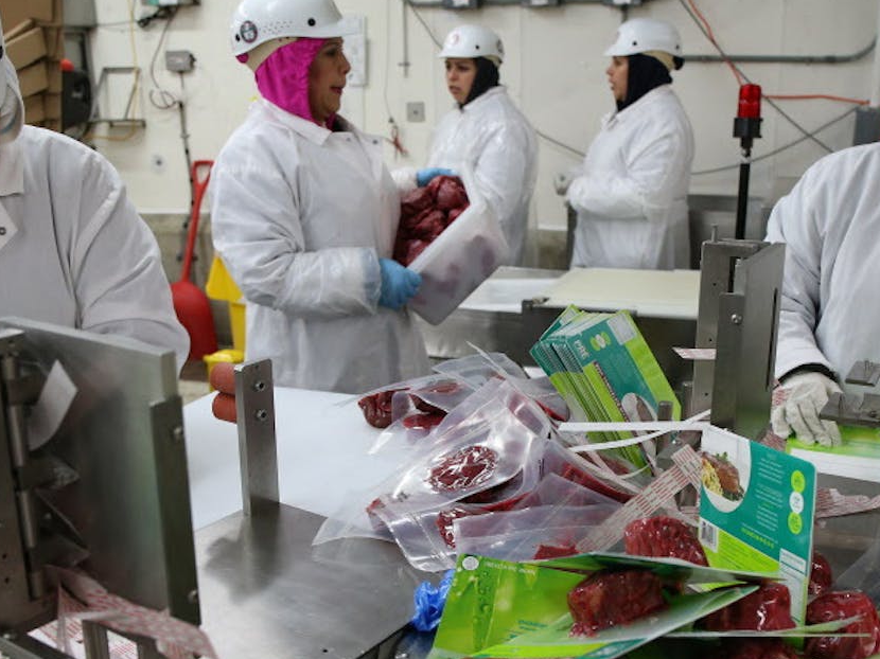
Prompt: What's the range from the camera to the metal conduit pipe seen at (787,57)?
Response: Roughly 385 cm

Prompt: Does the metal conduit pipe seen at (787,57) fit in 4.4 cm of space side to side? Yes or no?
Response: Yes

